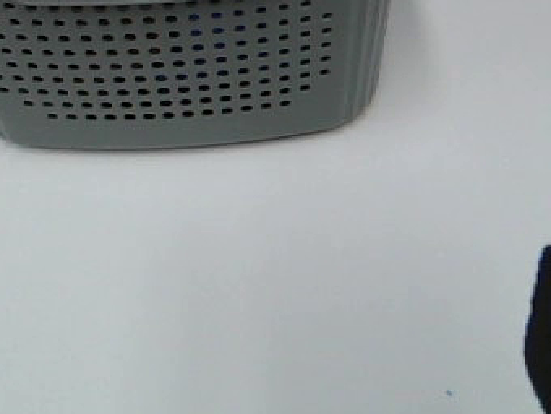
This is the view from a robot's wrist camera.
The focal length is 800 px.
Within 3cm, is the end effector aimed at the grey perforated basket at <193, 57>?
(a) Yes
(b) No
(b) No
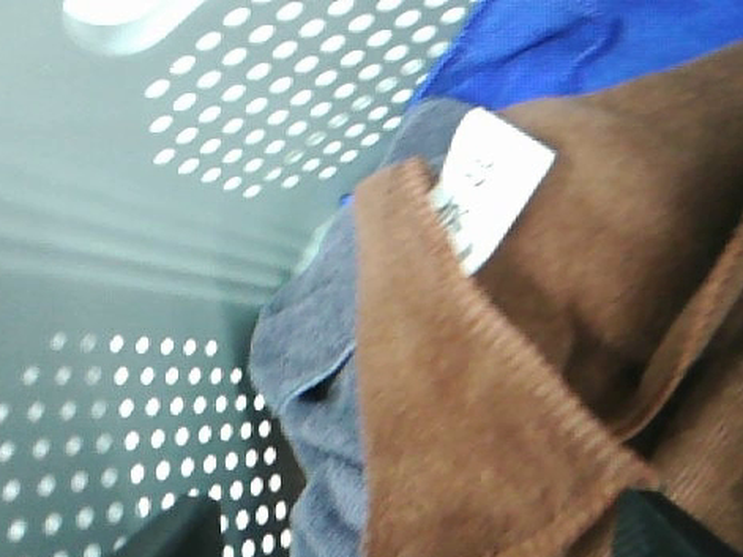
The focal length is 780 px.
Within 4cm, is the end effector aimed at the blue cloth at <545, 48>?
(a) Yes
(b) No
(b) No
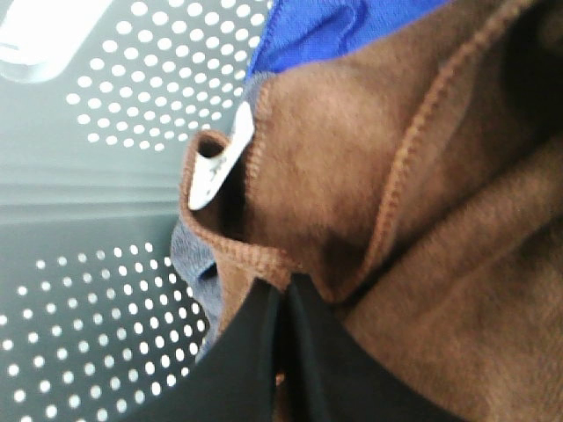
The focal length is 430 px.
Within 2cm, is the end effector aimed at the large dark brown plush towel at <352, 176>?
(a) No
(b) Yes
(a) No
